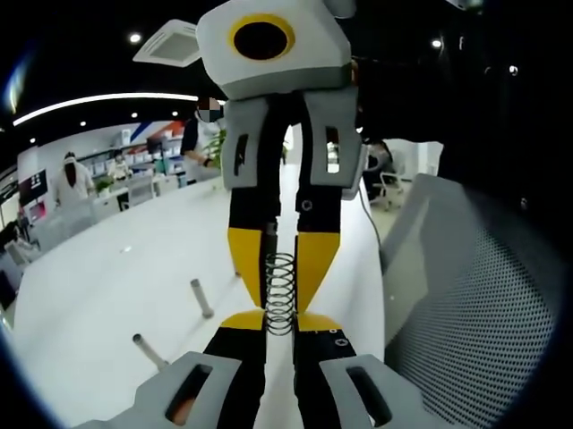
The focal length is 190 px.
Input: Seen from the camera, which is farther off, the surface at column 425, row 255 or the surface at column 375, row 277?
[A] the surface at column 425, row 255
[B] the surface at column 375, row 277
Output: B
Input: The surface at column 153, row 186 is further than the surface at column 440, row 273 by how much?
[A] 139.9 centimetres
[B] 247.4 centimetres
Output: B
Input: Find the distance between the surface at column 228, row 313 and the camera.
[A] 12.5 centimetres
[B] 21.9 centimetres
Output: B
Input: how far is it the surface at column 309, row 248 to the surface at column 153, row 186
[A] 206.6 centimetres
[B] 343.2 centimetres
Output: B
